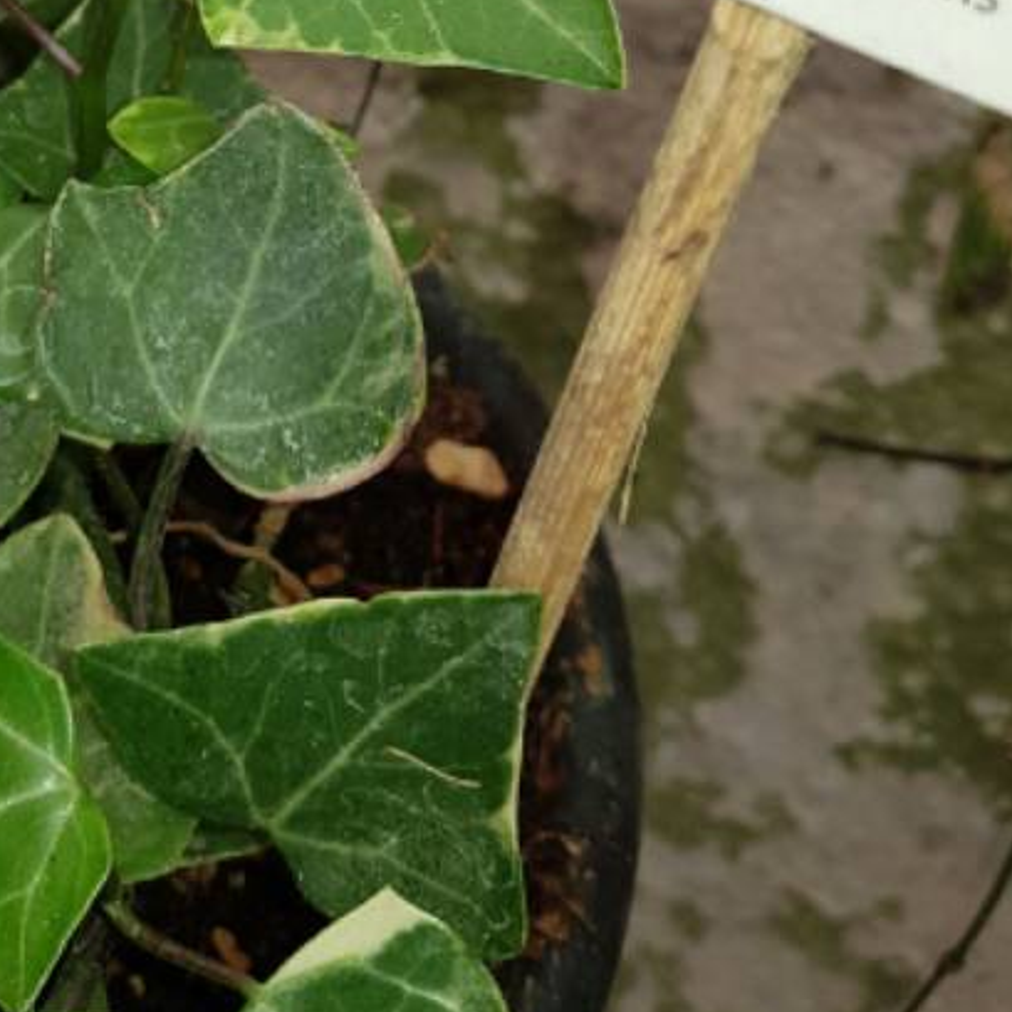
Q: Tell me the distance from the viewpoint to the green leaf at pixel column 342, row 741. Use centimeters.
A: 45.9
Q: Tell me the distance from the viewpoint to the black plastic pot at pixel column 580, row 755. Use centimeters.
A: 54.8
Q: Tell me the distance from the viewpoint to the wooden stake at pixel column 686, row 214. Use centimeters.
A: 44.6
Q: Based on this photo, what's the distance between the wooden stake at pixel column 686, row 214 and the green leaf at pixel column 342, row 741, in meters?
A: 0.094
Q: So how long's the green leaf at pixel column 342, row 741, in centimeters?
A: 6.9
